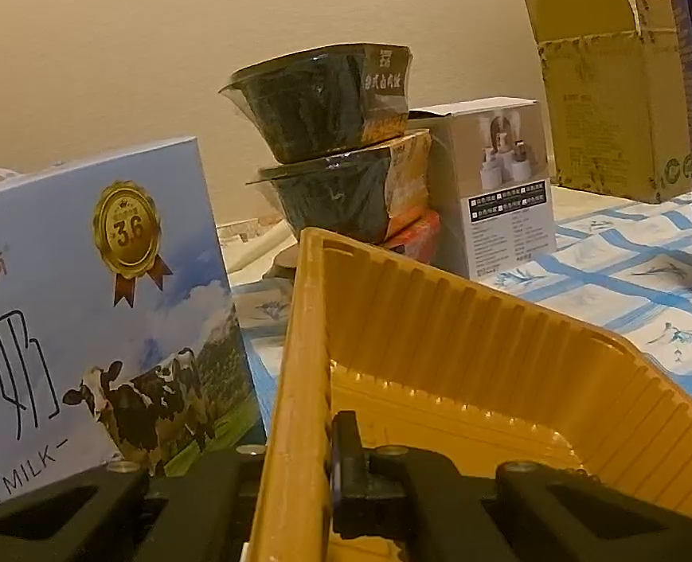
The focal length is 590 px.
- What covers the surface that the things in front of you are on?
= A blue and white patterned cloth
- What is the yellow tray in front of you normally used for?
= It is normally used for holding or carrying items such as food.
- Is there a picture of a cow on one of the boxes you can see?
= Yes, the box on the left has a cow on it.
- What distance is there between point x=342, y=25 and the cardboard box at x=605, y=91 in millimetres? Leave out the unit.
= 534
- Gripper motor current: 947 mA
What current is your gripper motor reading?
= 947 mA
